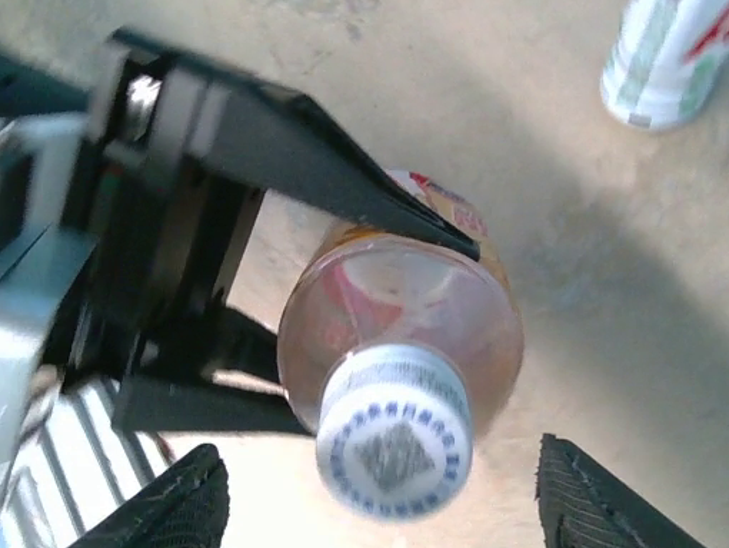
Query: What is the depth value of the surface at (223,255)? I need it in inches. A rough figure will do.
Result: ~7 in.
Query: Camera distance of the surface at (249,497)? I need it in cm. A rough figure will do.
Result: ~33 cm.
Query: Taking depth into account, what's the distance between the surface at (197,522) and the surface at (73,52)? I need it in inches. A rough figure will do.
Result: ~20 in.
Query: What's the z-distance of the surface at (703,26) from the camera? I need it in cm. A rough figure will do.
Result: ~28 cm.
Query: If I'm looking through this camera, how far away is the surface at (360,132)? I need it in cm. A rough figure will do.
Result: ~41 cm.
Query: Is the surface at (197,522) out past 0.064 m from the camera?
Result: Yes.
